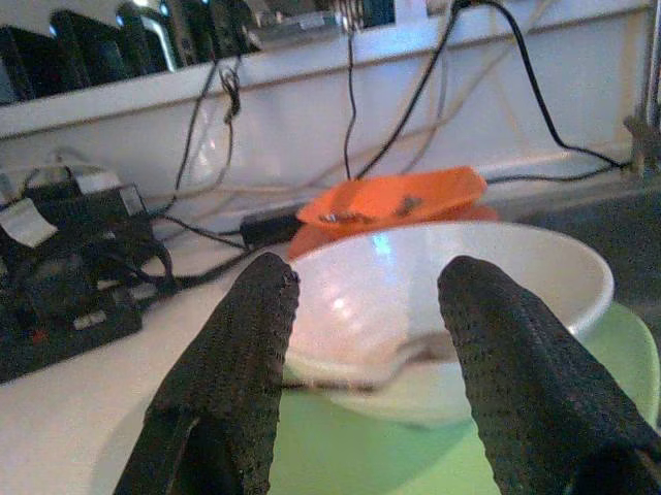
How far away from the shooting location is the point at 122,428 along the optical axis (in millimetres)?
239

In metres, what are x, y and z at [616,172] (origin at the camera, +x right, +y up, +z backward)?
(0.369, 0.098, -0.541)

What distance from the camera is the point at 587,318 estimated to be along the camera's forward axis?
0.495 feet

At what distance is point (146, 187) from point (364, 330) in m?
0.486

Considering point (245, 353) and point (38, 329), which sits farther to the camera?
point (38, 329)

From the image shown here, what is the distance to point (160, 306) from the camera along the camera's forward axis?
16.36 inches

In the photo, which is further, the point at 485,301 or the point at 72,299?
the point at 72,299

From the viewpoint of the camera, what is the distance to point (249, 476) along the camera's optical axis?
64mm

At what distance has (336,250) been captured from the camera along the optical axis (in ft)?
0.837

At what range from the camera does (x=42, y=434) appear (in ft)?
0.815

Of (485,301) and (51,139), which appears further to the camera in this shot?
(51,139)

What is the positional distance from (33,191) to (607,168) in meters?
0.740

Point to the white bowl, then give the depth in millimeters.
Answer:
(403,284), 252 millimeters

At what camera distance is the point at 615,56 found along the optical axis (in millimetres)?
521

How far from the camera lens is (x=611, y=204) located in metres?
0.488

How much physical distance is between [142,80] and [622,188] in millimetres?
623

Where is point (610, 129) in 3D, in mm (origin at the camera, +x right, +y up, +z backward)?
(368, 158, -551)

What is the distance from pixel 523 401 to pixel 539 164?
22.30 inches
